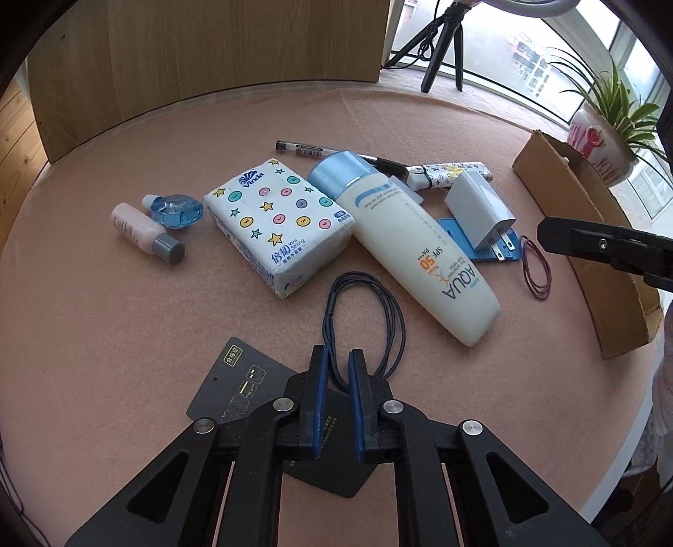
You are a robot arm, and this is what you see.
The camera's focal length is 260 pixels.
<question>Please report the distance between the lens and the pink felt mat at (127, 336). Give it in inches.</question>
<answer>4.4 in.</answer>
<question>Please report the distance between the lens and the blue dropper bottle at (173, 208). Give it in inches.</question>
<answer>5.2 in.</answer>
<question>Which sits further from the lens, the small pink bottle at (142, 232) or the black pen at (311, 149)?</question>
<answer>The black pen.</answer>
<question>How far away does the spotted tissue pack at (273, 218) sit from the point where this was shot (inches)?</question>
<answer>4.8 in.</answer>
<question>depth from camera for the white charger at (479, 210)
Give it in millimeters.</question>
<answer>145 mm.</answer>
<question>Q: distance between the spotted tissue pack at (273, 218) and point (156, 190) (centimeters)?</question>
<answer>12.5 cm.</answer>
